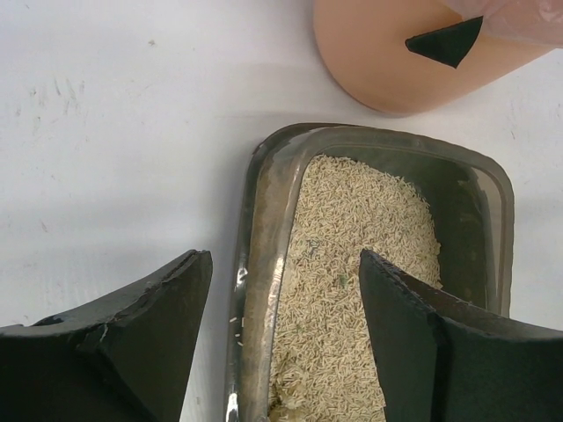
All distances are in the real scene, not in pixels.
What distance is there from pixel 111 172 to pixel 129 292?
0.26m

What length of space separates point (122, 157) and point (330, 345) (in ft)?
0.87

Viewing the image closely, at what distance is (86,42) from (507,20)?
1.141 ft

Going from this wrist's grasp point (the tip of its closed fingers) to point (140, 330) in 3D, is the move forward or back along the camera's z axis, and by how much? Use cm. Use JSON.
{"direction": "back", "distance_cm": 6.7}

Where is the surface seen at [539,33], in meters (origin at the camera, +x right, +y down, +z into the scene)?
(0.168, -0.117, 0.222)

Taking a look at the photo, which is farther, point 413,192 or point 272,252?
point 413,192

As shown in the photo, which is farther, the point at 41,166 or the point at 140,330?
the point at 41,166

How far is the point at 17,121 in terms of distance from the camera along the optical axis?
0.977 feet

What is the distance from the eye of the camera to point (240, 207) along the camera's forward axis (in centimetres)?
28.4

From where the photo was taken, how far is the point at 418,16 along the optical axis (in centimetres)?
24.7

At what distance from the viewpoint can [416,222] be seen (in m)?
0.40

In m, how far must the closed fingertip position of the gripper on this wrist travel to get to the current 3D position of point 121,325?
0.08

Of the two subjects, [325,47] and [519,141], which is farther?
[519,141]

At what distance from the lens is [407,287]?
9.7 cm

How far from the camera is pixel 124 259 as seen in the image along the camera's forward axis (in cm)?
30.9

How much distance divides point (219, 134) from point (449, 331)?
0.31 m

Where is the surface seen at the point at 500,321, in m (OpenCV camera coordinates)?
(0.047, 0.023, 0.074)

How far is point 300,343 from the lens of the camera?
0.33 metres

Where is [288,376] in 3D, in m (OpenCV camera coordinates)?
(0.006, 0.149, 0.315)

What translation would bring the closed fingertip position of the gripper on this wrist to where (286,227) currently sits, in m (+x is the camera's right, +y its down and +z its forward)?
(0.003, -0.009, 0.099)

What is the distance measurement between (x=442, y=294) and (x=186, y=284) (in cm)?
8.0

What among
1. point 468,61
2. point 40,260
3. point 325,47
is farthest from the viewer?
point 325,47

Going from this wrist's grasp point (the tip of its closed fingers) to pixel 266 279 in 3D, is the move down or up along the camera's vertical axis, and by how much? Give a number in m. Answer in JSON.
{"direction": "down", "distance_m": 0.030}

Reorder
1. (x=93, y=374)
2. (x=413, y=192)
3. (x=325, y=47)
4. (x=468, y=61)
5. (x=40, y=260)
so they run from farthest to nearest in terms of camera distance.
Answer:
(x=413, y=192) → (x=325, y=47) → (x=40, y=260) → (x=468, y=61) → (x=93, y=374)

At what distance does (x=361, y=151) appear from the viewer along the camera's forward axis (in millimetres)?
360

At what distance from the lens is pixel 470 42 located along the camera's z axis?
0.793ft

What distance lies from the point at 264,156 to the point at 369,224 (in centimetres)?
14.8
